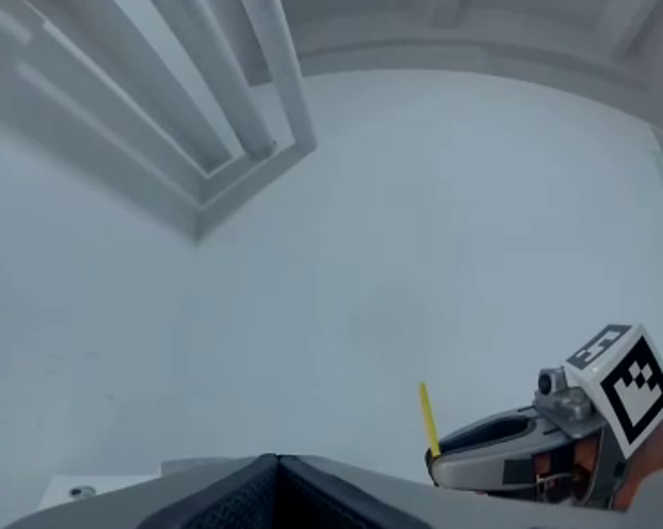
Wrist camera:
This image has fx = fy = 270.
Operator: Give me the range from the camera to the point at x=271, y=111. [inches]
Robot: 52.1 in
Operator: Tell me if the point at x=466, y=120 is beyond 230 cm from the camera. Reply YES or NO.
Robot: NO
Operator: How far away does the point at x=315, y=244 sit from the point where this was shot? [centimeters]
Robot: 106.3 cm
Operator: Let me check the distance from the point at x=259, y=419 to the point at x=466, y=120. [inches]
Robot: 60.3 in
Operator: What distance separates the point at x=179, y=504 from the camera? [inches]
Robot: 1.8 in
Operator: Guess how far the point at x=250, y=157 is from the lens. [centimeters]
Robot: 124.1 cm
